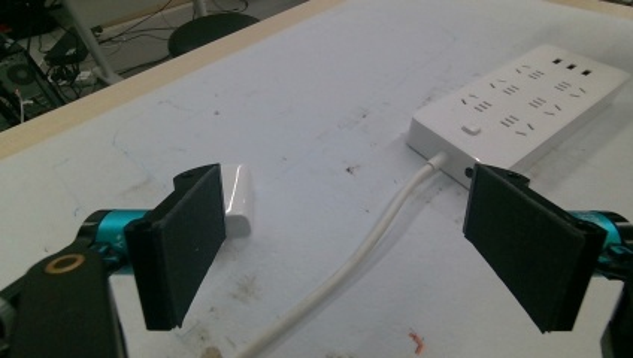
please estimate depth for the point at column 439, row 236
~227 millimetres
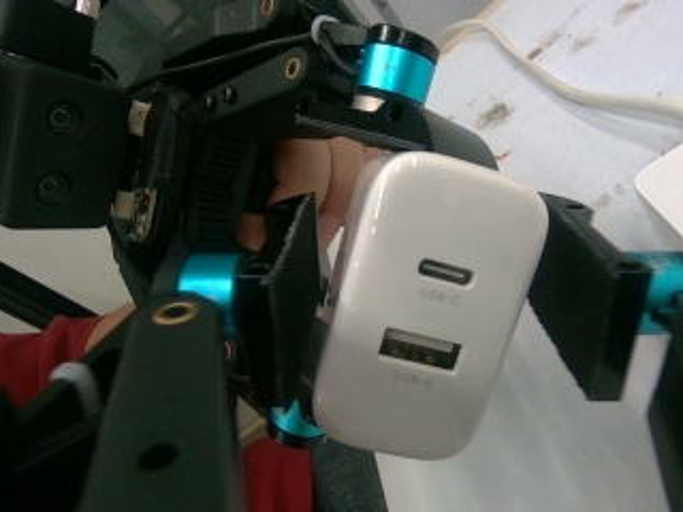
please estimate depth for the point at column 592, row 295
~80 millimetres
